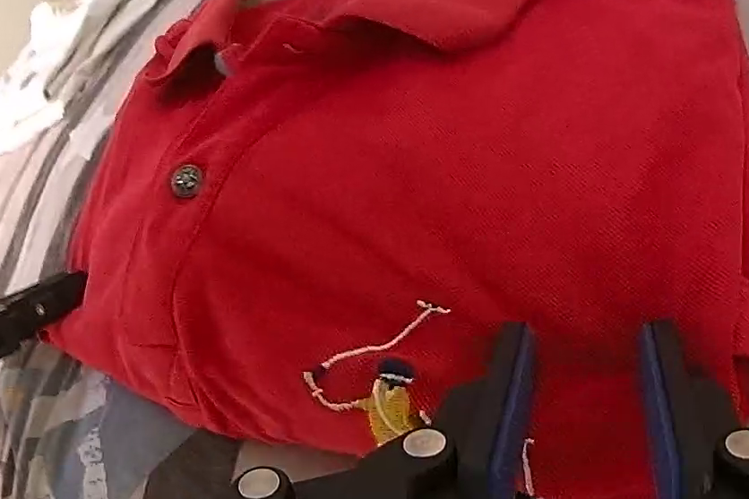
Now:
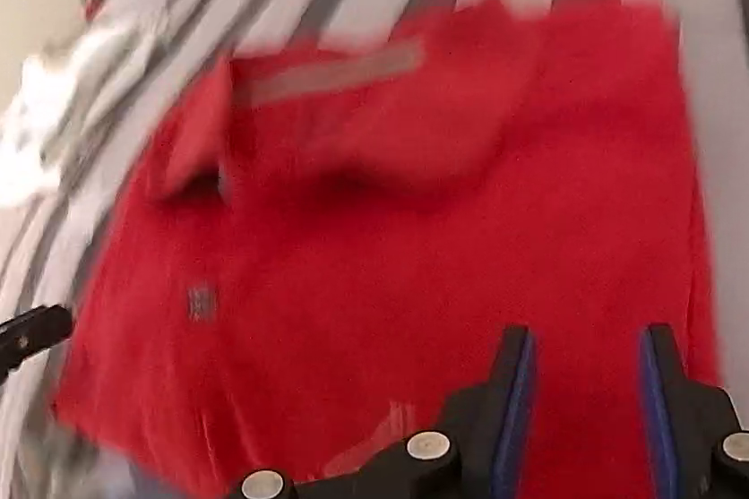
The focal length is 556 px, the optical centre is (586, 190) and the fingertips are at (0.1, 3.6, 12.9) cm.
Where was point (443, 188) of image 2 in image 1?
[462, 56]
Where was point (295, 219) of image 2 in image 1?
[295, 91]
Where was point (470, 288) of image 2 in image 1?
[493, 155]
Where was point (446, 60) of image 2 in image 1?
out of view
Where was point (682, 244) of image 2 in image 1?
[731, 96]
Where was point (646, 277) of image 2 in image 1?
[693, 140]
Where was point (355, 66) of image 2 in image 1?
out of view
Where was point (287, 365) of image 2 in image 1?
[281, 243]
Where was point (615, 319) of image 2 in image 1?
[661, 185]
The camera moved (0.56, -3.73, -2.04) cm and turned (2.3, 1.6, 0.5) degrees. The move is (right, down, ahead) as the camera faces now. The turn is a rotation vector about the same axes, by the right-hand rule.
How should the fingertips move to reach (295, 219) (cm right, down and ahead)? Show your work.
Same point in image 1: (295, 91)
Lens distortion: too large to triangulate
Depth by eye ≈ 19.0 cm
Right of the camera ≈ -11.1 cm
Down from the camera ≈ 1.1 cm
From the fingertips = (right, down, depth) - fingertips = (-11.1, 1.1, 19.0) - (0.1, 3.6, 12.9) = (-11.2, -2.5, 6.1) cm
Would closing now pinch that exact spot? no
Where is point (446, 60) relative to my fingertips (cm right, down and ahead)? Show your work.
Same point in image 1: out of view, so can't triangulate
Depth by eye ≈ 22.6 cm
Right of the camera ≈ -5.9 cm
Down from the camera ≈ -5.5 cm
From the fingertips = (right, down, depth) - fingertips = (-5.9, -5.5, 22.6) - (0.1, 3.6, 12.9) = (-6.0, -9.1, 9.7) cm
Would closing now pinch that exact spot? no
